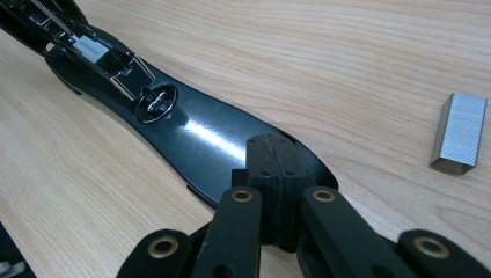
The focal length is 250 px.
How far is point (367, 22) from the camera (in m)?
0.16
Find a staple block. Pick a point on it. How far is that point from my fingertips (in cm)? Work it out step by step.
Where the fingertips would meet: at (265, 153), depth ~ 11.2 cm
Staple block: at (457, 140), depth ~ 10.5 cm
Forward = object depth - fingertip depth = 10.5 - 11.2 = -0.7 cm
Right of the fingertips ~ 8.1 cm
Down from the fingertips ~ -0.6 cm
Total distance = sqrt(forward**2 + right**2 + down**2) = sqrt((-0.7)**2 + 8.1**2 + (-0.6)**2) = 8.2 cm
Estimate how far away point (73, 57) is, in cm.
16.2
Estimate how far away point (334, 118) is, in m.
0.13
